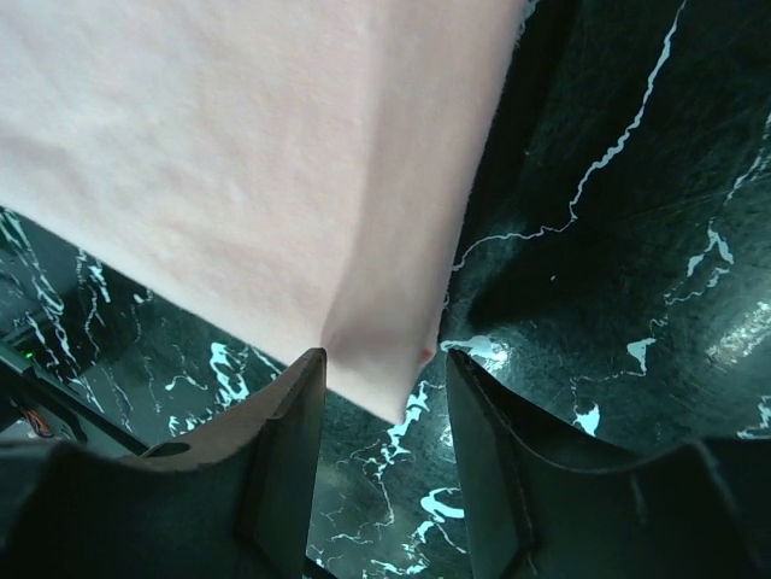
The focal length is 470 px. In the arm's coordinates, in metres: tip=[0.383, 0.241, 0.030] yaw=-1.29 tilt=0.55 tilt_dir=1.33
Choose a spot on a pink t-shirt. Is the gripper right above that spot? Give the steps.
Pink t-shirt: pixel (242, 158)
Spot straight below the gripper: (384, 356)
Error right in the picture ≈ -0.044 m
Error up in the picture ≈ 0.056 m
Picture right, in the arm's axes = (cos(yaw), sin(yaw)) = (cos(-1.29), sin(-1.29)) = (0.277, -0.961)
Picture up, in the arm's axes = (-sin(yaw), cos(yaw)) = (0.961, 0.277)
Move = error right * picture right + error up * picture up = -0.044 * (0.277, -0.961) + 0.056 * (0.961, 0.277) = (0.042, 0.058) m
Goal = tip + move = (0.383, 0.241) + (0.042, 0.058) = (0.425, 0.299) m
Distance to move = sqrt(0.042^2 + 0.058^2) = 0.072 m
Lined up (within 0.02 m)? 0.072 >= 0.02, so no
